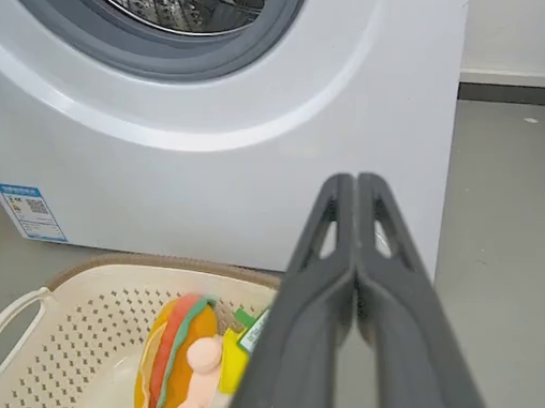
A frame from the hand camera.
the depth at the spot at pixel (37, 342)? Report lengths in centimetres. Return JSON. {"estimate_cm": 59.6}
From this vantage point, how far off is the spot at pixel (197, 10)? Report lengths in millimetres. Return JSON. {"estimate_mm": 867}
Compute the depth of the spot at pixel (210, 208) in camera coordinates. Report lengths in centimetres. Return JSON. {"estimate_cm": 68.2}
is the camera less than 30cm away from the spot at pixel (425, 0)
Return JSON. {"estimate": false}
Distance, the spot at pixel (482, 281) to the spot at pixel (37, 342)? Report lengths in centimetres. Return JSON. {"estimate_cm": 55.0}
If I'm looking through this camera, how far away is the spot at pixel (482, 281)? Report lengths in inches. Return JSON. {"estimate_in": 28.3}
